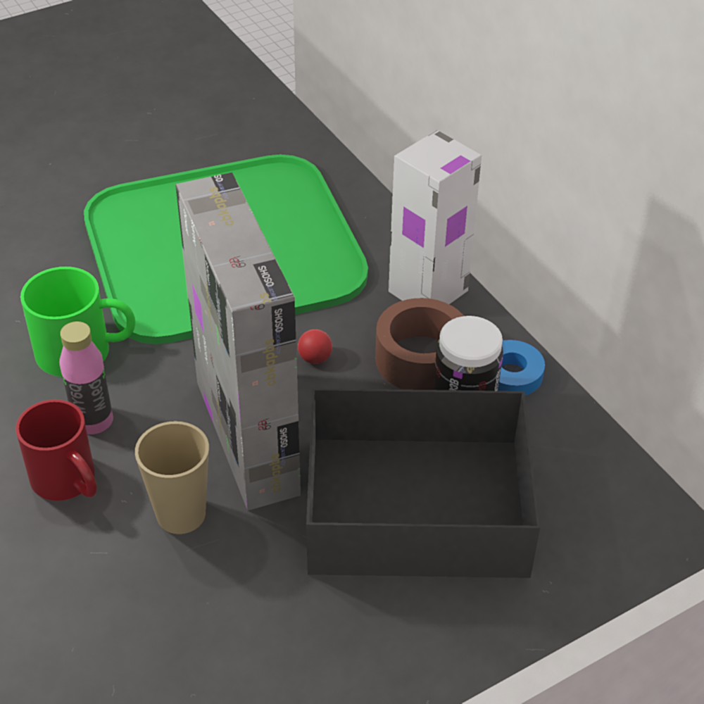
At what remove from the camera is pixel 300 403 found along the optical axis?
142.1 cm

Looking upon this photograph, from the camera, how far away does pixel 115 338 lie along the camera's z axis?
1.455 metres

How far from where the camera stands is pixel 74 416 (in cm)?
131.6

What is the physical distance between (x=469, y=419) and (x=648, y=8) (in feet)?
1.717

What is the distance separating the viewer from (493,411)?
134.4cm

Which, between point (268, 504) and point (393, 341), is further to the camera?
point (393, 341)

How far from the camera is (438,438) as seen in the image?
4.513 feet

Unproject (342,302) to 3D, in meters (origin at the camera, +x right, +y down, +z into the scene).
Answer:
(-0.012, -0.060, 1.536)

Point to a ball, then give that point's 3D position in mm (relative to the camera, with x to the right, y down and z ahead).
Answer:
(315, 346), at (-42, -6, 1436)

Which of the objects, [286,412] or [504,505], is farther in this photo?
[504,505]

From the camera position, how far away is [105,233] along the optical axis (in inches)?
63.76

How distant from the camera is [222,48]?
193.2 cm

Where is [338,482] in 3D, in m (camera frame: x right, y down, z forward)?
(-0.014, 0.138, 1.338)

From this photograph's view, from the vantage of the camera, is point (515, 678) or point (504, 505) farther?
point (504, 505)

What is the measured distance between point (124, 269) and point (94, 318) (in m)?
0.170

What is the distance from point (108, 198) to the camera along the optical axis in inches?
65.74

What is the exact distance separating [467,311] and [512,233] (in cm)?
40.6

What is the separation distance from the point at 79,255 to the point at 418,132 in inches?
26.64
